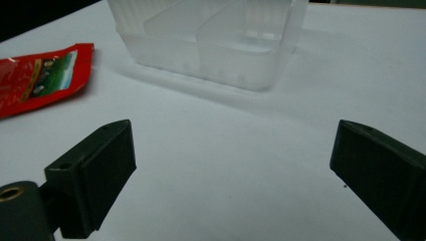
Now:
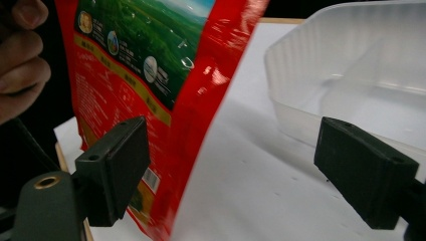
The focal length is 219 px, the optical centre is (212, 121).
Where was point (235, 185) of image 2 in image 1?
[93, 98]
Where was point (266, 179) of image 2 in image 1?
[117, 90]
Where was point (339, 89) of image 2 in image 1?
[161, 20]
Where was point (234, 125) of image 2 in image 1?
[100, 63]
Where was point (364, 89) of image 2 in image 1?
[191, 29]
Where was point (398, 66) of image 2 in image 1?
[212, 14]
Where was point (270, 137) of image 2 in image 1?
[127, 67]
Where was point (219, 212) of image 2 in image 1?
[77, 115]
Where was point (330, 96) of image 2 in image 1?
[152, 23]
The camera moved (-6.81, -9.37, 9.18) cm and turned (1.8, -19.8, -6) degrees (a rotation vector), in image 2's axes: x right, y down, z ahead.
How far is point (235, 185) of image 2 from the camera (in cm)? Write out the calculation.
In image 1: (93, 98)
Lens distortion: small
Corrected for the turn = (93, 98) rotated by (-1.8, 19.8, 6) degrees = (181, 100)
Parallax in y = 100 - 185 = -85 px
Pixels from centre = 100 - 121 = -21 px
Depth = (focal length * move down - pixels from centre * move ahead) / parallax = (219 * (-9.37) - (-21) * 9.18) / (-85) = (-2052.03 - (-192.78)) / (-85) = -1859.25 / (-85) = 21.9 cm
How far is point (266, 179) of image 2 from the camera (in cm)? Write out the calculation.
In image 1: (117, 90)
Lens distortion: small
Corrected for the turn = (117, 90) rotated by (-1.8, 19.8, 6) degrees = (201, 94)
Parallax in y = 94 - 179 = -85 px
Pixels from centre = 94 - 121 = -27 px
Depth = (focal length * move down - pixels from centre * move ahead) / parallax = (219 * (-9.37) - (-27) * 9.18) / (-85) = (-2052.03 - (-247.86)) / (-85) = -1804.17 / (-85) = 21.2 cm
